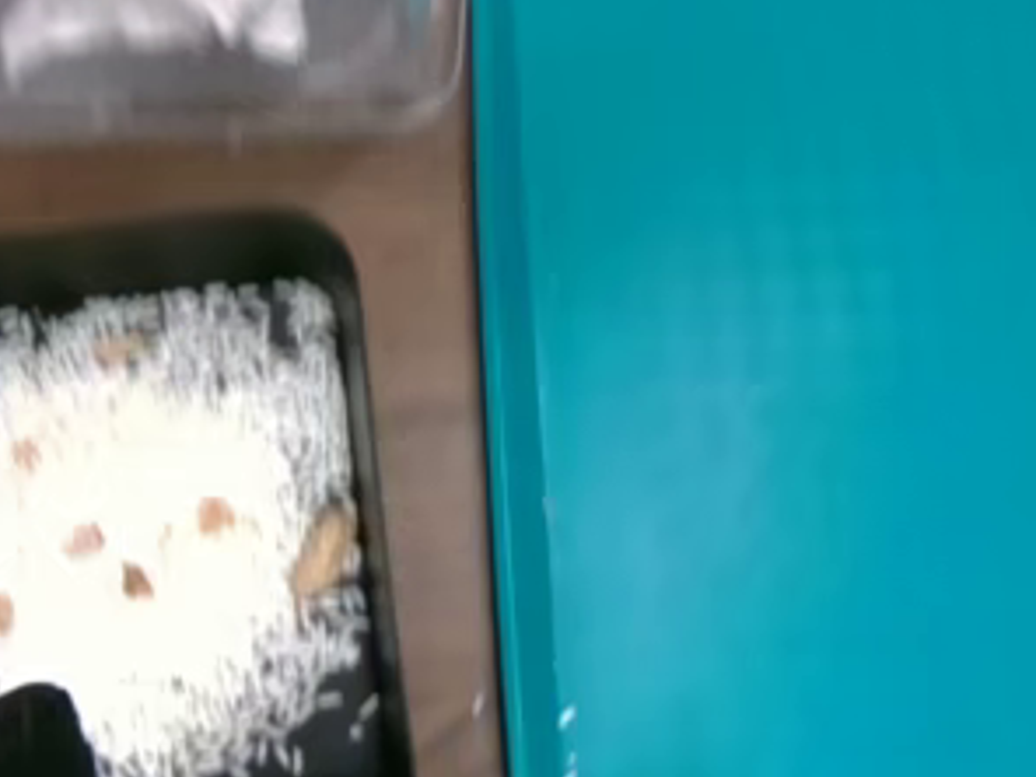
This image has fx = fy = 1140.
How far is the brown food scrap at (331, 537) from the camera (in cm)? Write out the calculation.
Real size ~ 2.8 cm
Endpoints: (309, 595), (345, 504)
Size in the image = sqrt((345 - 309)**2 + (595 - 504)**2) = 98 px
Distance from the camera = focal length * real size / size in the image = 1140 * 2.8 / 98 = 32.6 cm
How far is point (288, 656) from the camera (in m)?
0.33
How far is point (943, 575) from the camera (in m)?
0.36
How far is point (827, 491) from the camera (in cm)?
36.4
